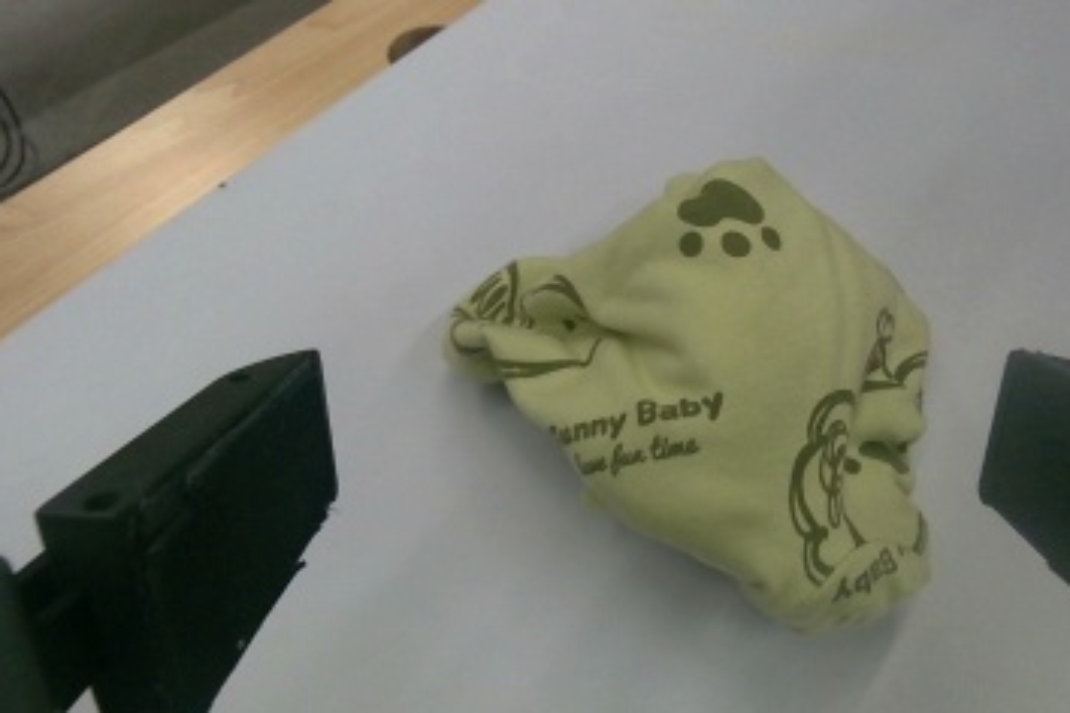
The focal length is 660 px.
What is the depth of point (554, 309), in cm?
20.4
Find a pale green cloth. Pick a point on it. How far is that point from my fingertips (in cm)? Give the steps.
Where the fingertips would meet: at (645, 374), depth ~ 11.2 cm
Pale green cloth: at (705, 348), depth ~ 16.0 cm
Forward = object depth - fingertip depth = 16.0 - 11.2 = 4.8 cm
Right of the fingertips ~ 1.9 cm
Down from the fingertips ~ -0.5 cm
Distance = sqrt(forward**2 + right**2 + down**2) = sqrt(4.8**2 + 1.9**2 + (-0.5)**2) = 5.2 cm
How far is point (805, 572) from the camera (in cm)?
15.5
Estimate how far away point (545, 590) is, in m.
0.213
